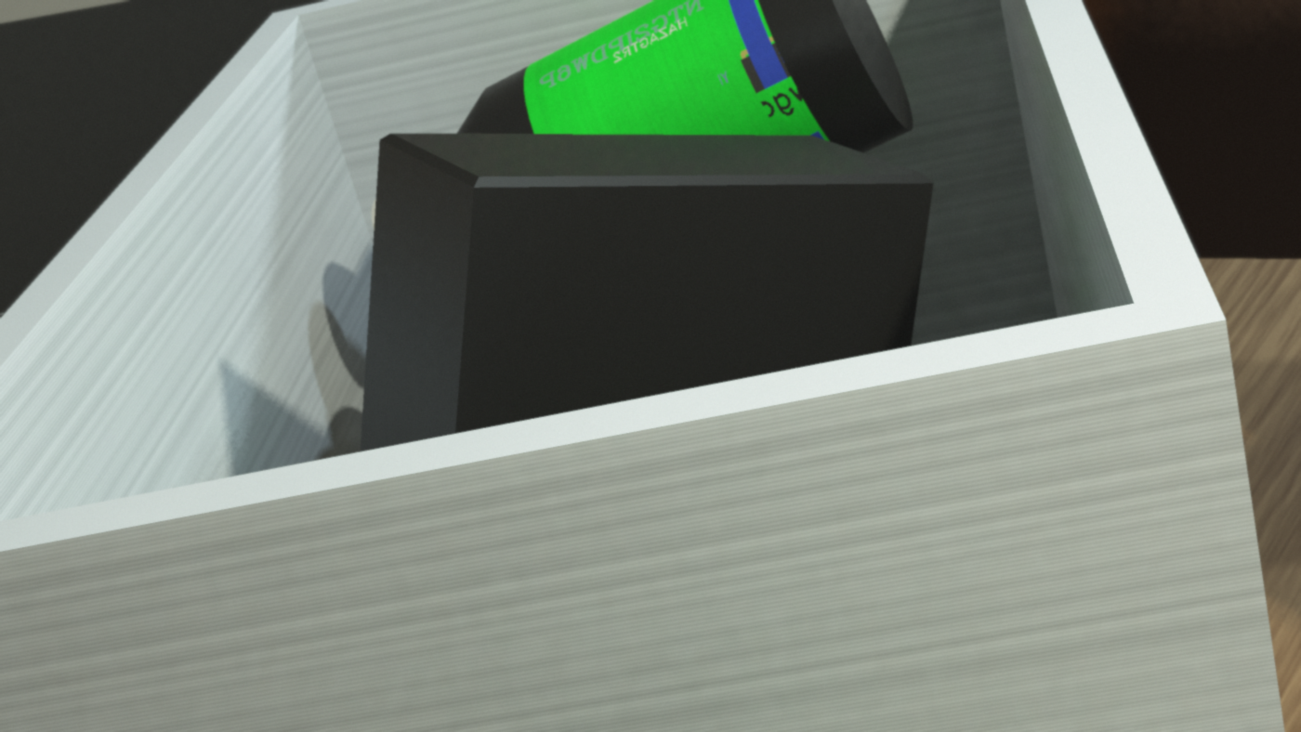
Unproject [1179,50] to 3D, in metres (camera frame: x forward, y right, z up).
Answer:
(1.743, 0.454, 0.270)

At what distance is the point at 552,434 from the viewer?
26.4 cm

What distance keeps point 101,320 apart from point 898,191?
15.2 cm

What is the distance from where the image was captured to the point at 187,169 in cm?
44.2

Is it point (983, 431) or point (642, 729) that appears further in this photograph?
point (642, 729)

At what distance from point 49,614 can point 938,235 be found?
32.7cm

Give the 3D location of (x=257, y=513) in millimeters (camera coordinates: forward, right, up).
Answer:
(268, -52, -19)

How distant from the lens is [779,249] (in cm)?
36.6

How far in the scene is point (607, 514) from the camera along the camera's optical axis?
264 millimetres

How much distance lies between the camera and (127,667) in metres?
0.280

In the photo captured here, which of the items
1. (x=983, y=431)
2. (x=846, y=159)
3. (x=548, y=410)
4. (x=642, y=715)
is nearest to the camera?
(x=983, y=431)

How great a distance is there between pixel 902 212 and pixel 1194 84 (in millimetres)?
1454

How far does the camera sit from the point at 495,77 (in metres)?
0.544

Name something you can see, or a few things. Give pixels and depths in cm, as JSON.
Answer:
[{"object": "block", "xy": [623, 269], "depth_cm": 35.1}]

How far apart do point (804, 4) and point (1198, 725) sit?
21.0 cm

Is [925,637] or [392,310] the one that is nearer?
[925,637]

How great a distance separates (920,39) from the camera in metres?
0.531

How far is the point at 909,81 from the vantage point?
1.758 feet
